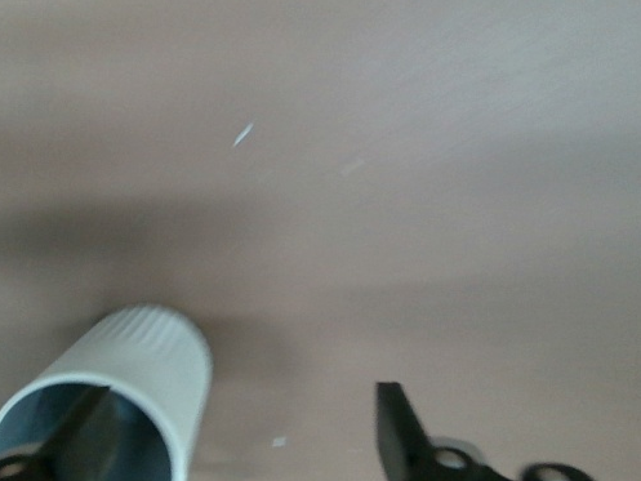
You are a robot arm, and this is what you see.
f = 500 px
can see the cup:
Yes.
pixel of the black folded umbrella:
Can't see any black folded umbrella.
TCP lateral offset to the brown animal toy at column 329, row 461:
Not found.
